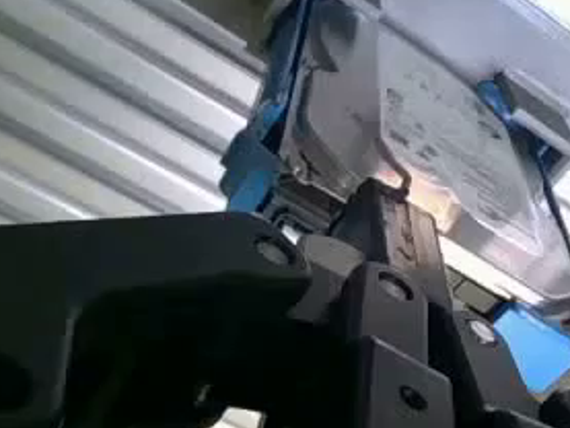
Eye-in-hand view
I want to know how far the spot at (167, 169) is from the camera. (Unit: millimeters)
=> 360 mm
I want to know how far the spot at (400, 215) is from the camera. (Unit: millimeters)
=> 158 mm
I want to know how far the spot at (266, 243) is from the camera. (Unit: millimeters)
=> 116 mm
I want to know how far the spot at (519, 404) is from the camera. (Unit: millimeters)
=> 109 mm
